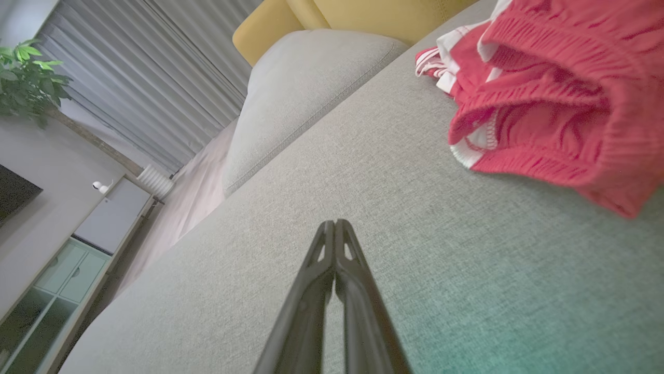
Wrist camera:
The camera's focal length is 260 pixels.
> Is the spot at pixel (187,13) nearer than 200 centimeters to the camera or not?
nope
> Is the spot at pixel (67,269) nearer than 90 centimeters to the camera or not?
nope
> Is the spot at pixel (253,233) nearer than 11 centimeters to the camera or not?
nope
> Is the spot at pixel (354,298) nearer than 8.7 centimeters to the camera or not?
yep
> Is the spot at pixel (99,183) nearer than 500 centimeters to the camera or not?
yep
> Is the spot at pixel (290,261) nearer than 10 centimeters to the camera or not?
nope
